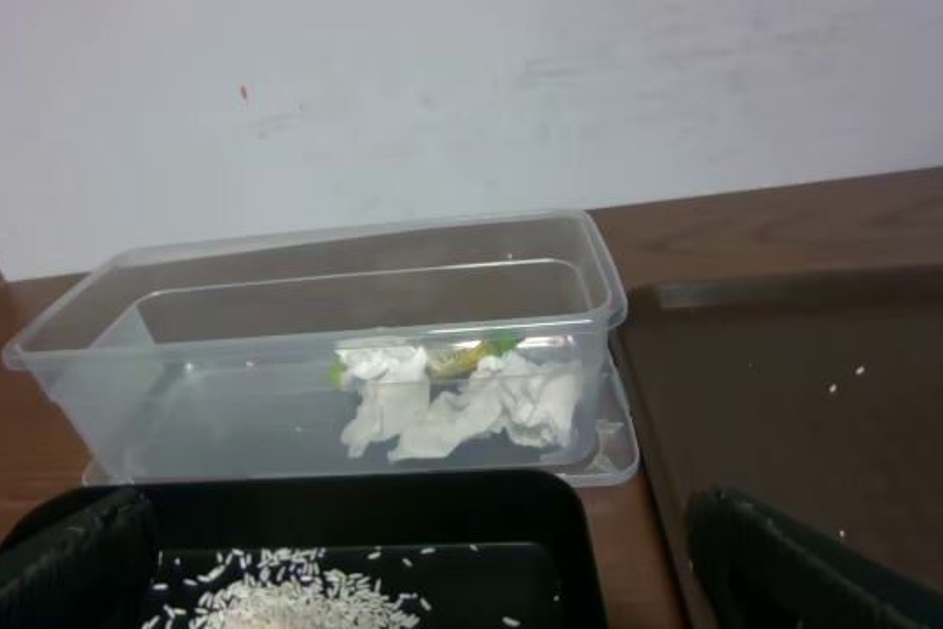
What distance is the brown tray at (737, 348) from the camera at?
A. 37.2 cm
B. 369.4 cm
C. 171.9 cm
D. 80.0 cm
Answer:
A
How far do I shift left or right to line up with the brown tray?
A. 21.1 cm to the left
B. 21.1 cm to the right
Answer:
B
